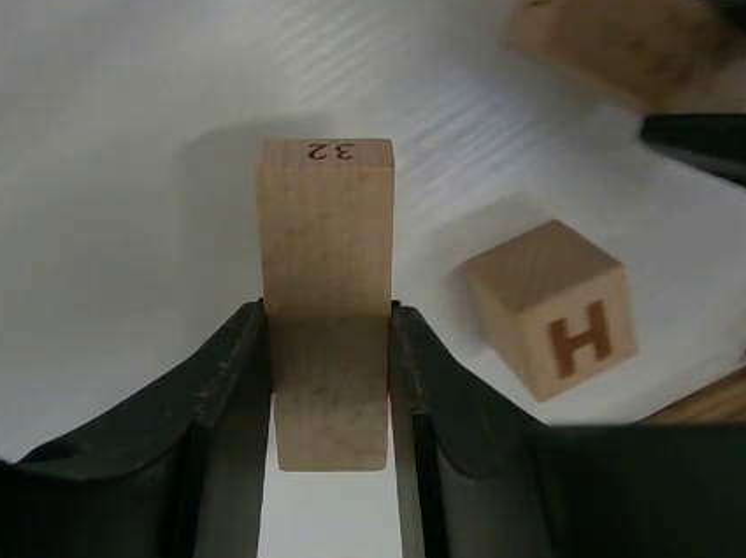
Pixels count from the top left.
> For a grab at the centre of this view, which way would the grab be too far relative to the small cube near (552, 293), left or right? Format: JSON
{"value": "left"}
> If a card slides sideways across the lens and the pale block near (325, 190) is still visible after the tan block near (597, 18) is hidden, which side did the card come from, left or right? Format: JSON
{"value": "right"}
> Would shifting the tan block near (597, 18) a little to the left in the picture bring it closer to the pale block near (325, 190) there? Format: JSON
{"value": "yes"}
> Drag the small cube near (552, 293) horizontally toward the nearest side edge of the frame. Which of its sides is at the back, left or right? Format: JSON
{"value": "left"}
